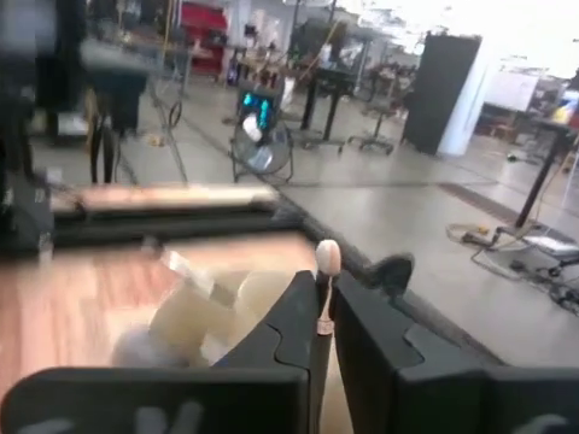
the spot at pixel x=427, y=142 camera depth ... 5.42 m
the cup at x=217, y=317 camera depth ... 0.22 m
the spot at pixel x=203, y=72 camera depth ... 4.79 m
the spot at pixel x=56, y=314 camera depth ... 0.31 m
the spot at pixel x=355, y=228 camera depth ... 2.83 m
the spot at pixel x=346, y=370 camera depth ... 0.09 m
